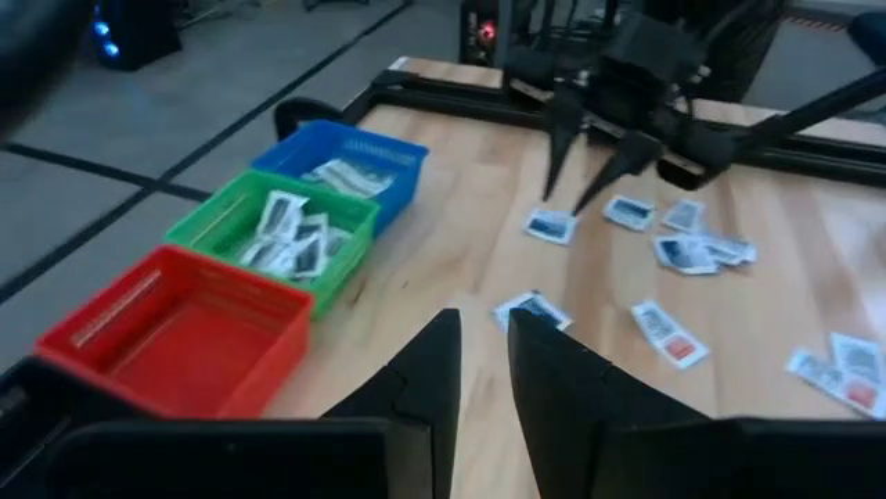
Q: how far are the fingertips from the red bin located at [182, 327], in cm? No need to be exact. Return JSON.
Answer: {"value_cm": 35}
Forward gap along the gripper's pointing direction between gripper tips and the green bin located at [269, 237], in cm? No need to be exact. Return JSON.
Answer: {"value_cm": 30}
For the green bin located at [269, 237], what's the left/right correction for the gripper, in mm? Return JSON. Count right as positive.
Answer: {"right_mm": -176}
